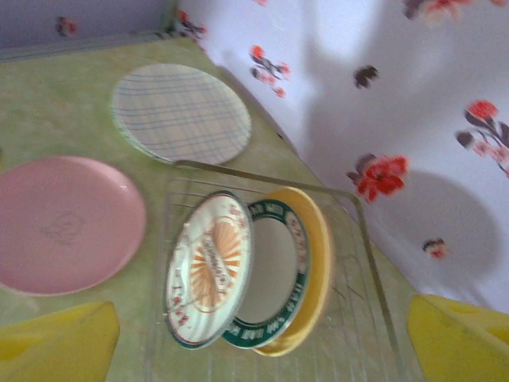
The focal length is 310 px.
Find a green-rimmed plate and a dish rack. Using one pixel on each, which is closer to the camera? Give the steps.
Green-rimmed plate: pixel (281, 262), depth ≈ 36.5 cm
Dish rack: pixel (352, 345), depth ≈ 48.6 cm
Compare the depths: 36.5 < 48.6
Closer: green-rimmed plate
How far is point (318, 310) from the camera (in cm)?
29.9
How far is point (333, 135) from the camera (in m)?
0.585
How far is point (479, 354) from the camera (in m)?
0.065
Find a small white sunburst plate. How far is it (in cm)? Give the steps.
Position in the image: (211, 262)
Opposite edges: (188, 348), (230, 193)
Apparent size = sqrt((230 - 188)^2 + (348 - 193)^2) = 161 px
Actual size ≈ 17.3 cm
Depth = focal length * actual size / apparent size = 310 * 17.3 / 161 = 33.3 cm
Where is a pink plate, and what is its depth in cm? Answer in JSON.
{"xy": [73, 215], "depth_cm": 42.7}
